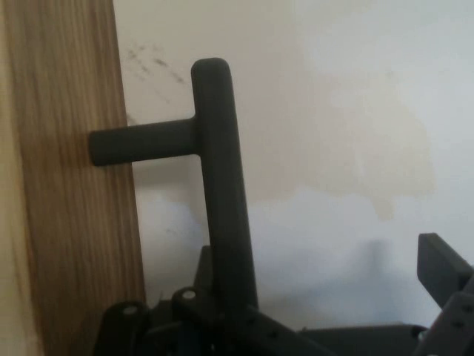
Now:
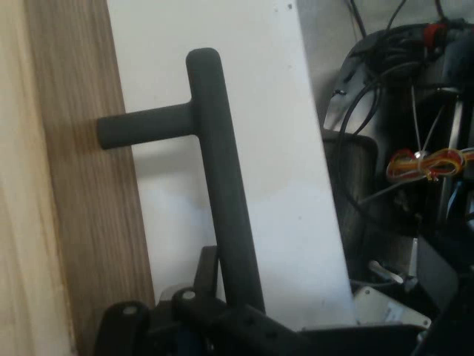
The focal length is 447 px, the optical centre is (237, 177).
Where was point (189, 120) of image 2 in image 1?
moved
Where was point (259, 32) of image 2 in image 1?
out of view
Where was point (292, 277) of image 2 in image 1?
out of view
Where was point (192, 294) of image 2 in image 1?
on the gripper
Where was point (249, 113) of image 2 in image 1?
out of view
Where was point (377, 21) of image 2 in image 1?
out of view
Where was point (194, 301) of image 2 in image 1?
on the gripper
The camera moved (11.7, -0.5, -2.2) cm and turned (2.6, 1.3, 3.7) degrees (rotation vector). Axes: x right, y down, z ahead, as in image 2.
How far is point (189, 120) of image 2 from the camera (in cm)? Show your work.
Same point in image 1: it moved, so can't triangulate
Estimated depth: about 17.2 cm
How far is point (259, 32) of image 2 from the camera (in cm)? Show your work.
Same point in image 1: out of view, so can't triangulate
Estimated depth: about 25.8 cm
